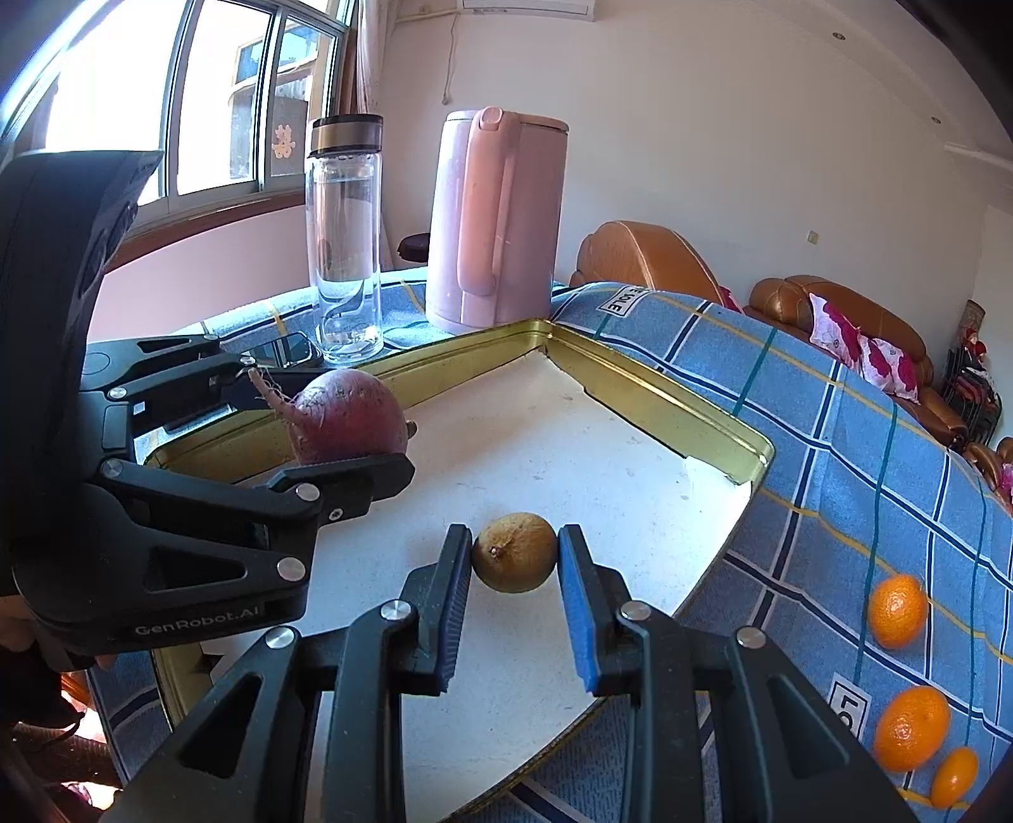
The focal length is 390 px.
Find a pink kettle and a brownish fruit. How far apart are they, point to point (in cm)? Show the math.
Pink kettle: at (497, 201), depth ~ 25.3 cm
Brownish fruit: at (515, 552), depth ~ 10.9 cm
Difference across the image ~ 20.9 cm
Depth difference = 25.3 - 10.9 = 14.4 cm
Distance = sqrt(difference across the image**2 + depth difference**2) = sqrt(20.9**2 + 14.4**2) = 25.4 cm
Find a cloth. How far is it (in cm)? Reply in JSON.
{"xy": [807, 573], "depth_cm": 16.9}
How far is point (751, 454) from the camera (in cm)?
19.2
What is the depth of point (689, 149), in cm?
168.2
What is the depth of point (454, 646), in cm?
8.1
